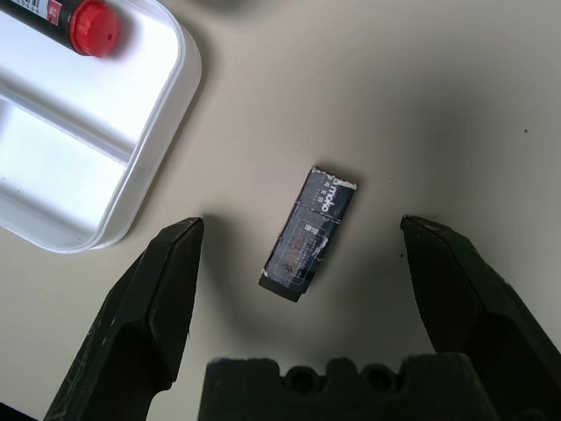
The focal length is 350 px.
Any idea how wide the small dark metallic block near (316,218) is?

0.016 metres

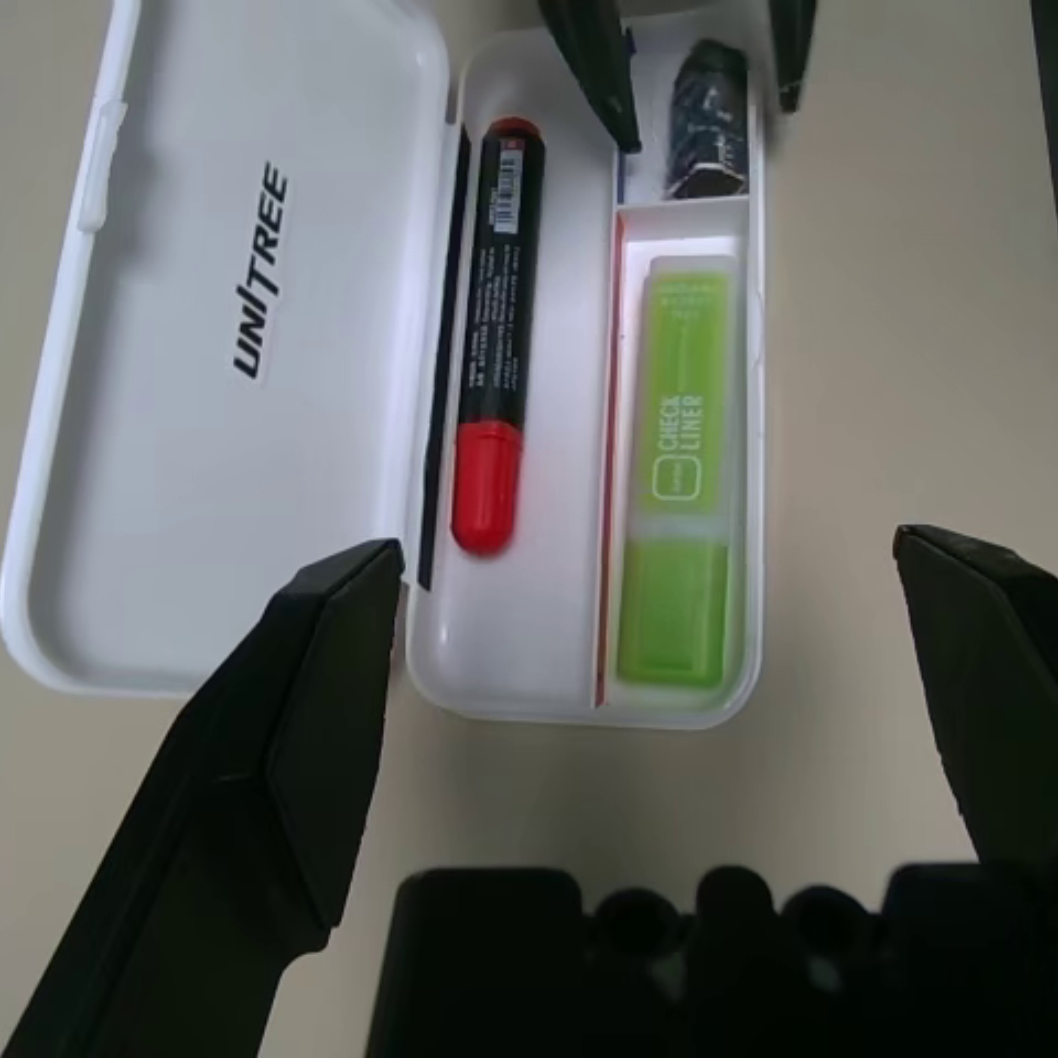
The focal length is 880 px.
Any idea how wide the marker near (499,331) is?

0.017 metres

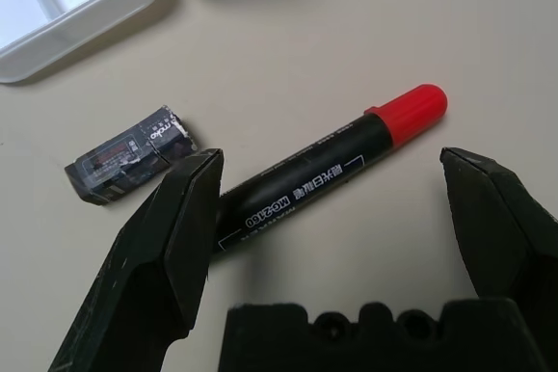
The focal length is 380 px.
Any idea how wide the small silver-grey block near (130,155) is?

0.021 metres

